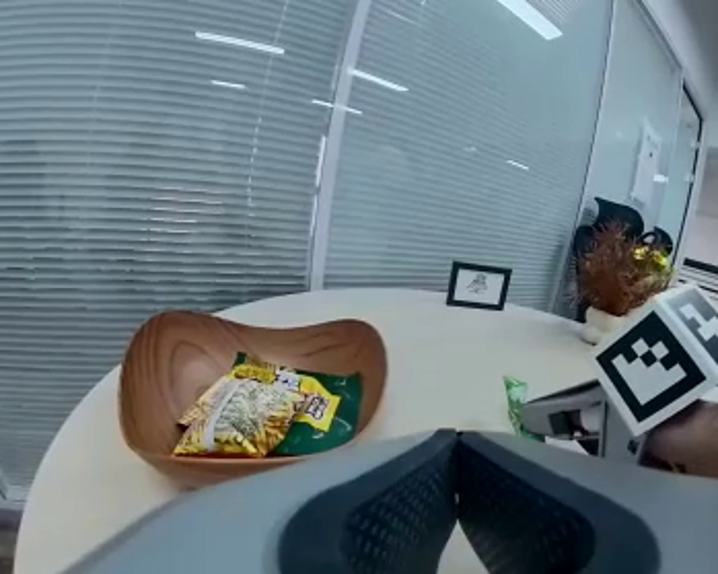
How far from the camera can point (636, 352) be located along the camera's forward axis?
0.134 metres

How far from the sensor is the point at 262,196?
72.7 centimetres

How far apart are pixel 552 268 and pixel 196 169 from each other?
1279 millimetres

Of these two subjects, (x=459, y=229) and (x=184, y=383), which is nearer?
(x=184, y=383)

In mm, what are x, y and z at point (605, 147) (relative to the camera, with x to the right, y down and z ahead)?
(1096, -667, 1052)

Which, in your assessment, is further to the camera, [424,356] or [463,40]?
[463,40]

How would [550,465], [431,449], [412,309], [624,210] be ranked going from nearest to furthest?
[550,465] → [431,449] → [412,309] → [624,210]

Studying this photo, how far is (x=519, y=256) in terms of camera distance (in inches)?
41.11

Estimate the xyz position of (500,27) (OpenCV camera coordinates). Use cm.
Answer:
(39.2, -83.1, 73.3)

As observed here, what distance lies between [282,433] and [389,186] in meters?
0.701

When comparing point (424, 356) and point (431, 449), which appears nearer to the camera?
point (431, 449)

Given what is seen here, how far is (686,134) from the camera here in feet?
4.745

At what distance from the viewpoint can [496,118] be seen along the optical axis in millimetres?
836

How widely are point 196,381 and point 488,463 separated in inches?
12.49

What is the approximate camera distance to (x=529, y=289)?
1118 millimetres

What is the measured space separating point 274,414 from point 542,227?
1163mm

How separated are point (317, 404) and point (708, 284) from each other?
3808mm

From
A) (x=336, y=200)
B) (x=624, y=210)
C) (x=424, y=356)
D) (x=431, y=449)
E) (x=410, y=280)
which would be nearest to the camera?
(x=431, y=449)

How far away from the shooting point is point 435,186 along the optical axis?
847 mm

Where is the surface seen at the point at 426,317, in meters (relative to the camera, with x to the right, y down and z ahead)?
(0.142, 0.066, 0.647)

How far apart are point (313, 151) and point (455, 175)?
413 mm

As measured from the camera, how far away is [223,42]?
0.585m

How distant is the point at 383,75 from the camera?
703 mm
